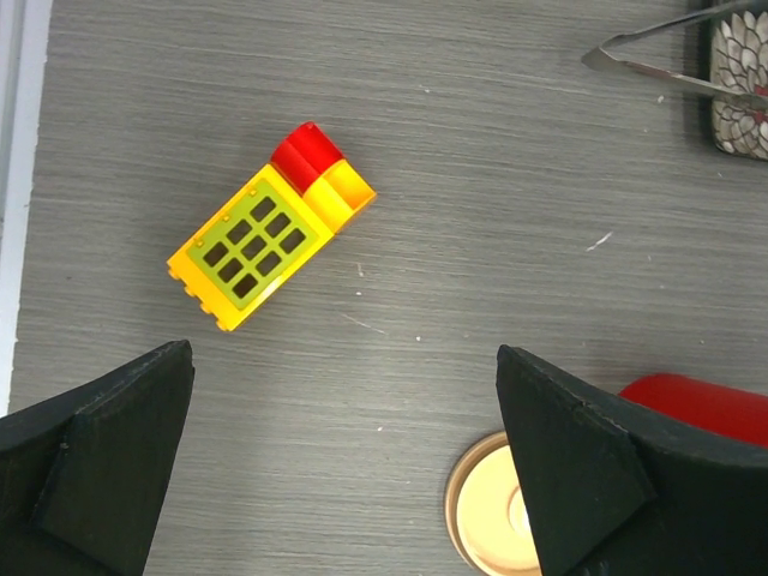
Fingertips to the beige disc lid: how far, in centimeters? 29.1
